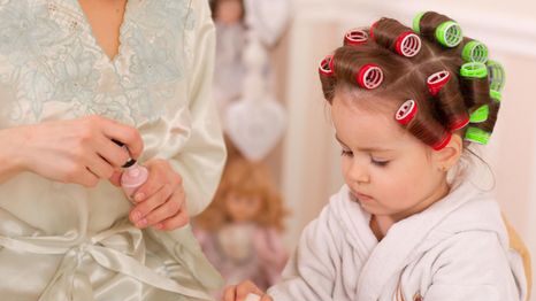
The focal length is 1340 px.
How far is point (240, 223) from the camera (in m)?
2.43
